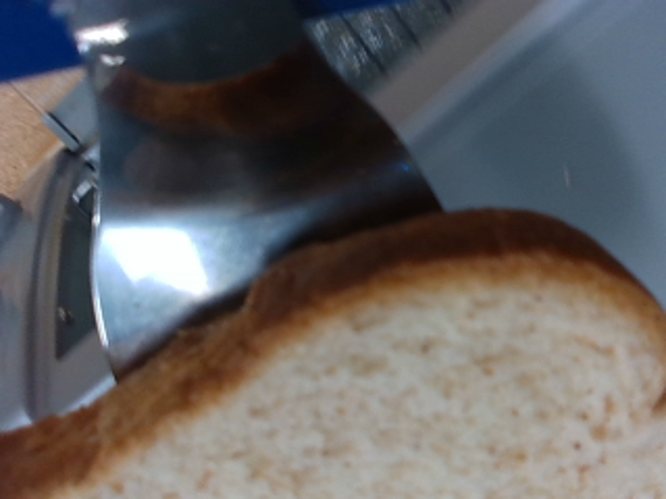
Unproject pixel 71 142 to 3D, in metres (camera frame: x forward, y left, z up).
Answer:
(0.330, 0.139, 0.054)

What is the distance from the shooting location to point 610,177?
188 millimetres

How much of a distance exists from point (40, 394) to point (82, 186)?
0.11m

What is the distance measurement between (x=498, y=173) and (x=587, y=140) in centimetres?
2.6

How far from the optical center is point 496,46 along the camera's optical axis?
0.546ft

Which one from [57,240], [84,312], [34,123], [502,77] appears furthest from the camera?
[34,123]

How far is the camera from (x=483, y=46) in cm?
16.8

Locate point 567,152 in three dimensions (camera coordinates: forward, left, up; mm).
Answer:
(182, -64, 27)

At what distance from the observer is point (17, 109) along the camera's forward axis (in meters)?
0.40

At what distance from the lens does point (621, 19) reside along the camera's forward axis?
0.17 metres

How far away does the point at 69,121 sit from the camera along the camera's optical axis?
0.33 meters

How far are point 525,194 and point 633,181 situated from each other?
0.107 ft

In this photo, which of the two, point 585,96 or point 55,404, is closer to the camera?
point 585,96

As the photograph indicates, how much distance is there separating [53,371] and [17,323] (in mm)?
31

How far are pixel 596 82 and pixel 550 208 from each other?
0.125 ft

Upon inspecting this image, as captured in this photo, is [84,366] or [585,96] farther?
[84,366]

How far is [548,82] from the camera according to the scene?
0.17 metres

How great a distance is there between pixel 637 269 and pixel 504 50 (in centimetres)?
8.9

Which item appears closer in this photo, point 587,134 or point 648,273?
point 587,134

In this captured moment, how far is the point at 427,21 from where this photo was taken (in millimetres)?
329

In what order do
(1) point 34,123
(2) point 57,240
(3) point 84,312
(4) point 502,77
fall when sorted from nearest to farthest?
(4) point 502,77 → (3) point 84,312 → (2) point 57,240 → (1) point 34,123

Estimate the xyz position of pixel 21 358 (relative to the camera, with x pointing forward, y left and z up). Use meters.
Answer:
(0.228, 0.114, -0.040)

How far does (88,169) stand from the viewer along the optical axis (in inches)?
11.91
